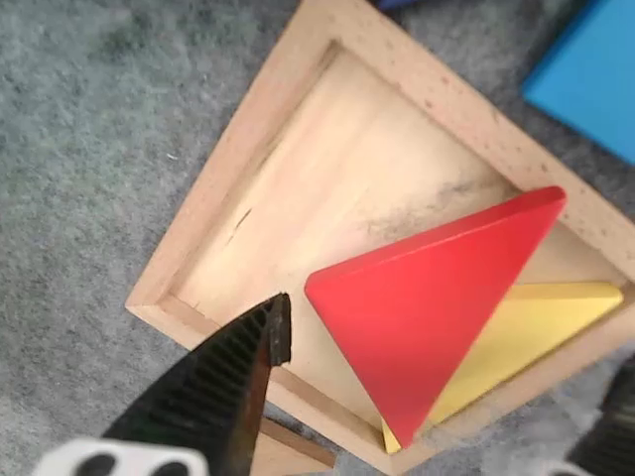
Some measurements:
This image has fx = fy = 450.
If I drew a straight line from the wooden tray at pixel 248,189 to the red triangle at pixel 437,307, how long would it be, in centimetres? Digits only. 6.6
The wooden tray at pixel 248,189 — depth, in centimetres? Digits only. 13.7
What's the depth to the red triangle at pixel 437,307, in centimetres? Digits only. 12.6
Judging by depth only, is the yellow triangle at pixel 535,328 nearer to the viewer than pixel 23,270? Yes
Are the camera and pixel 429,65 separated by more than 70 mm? Yes
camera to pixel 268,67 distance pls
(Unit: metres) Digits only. 0.111
